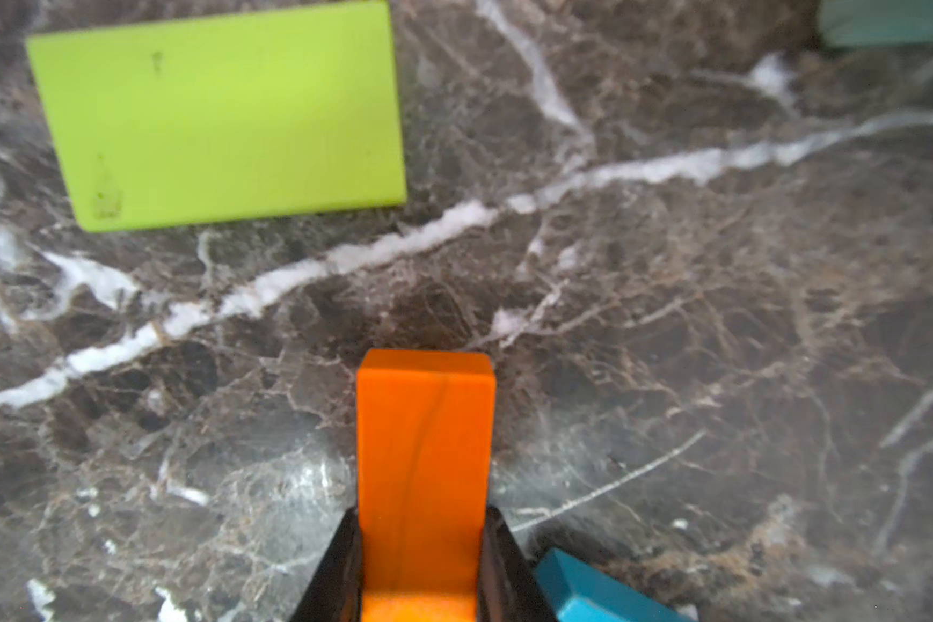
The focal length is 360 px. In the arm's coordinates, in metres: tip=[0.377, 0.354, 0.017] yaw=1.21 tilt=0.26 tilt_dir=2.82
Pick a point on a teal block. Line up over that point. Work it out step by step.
Teal block: at (604, 613)
Going straight down, the gripper lands at: (422, 528)
Offset right in the picture ~ 0.046 m
Offset up in the picture ~ -0.016 m
Picture right, in the arm's axes = (cos(yaw), sin(yaw)) = (cos(1.21), sin(1.21)) = (0.353, 0.936)
Picture up, in the arm's axes = (-sin(yaw), cos(yaw)) = (-0.936, 0.353)
Move = offset right * picture right + offset up * picture up = 0.046 * (0.353, 0.936) + (-0.016) * (-0.936, 0.353) = (0.031, 0.037) m
Goal = tip + move = (0.377, 0.354) + (0.031, 0.037) = (0.408, 0.391) m
Distance to move = sqrt(0.031**2 + 0.037**2) = 0.048 m
Lined up before the move (within 0.02 m)? 0.048 >= 0.02, so no
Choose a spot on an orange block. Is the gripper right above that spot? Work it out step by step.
Orange block: at (425, 394)
Going straight down, the gripper lands at: (422, 528)
Offset right in the picture ~ 0.001 m
Offset up in the picture ~ 0.041 m
Picture right, in the arm's axes = (cos(yaw), sin(yaw)) = (cos(1.21), sin(1.21)) = (0.353, 0.936)
Picture up, in the arm's axes = (-sin(yaw), cos(yaw)) = (-0.936, 0.353)
Move = offset right * picture right + offset up * picture up = 0.001 * (0.353, 0.936) + 0.041 * (-0.936, 0.353) = (-0.038, 0.015) m
Goal = tip + move = (0.377, 0.354) + (-0.038, 0.015) = (0.339, 0.369) m
Distance to move = sqrt((-0.038)**2 + 0.015**2) = 0.041 m
Lined up (within 0.02 m)? 0.041 >= 0.02, so no
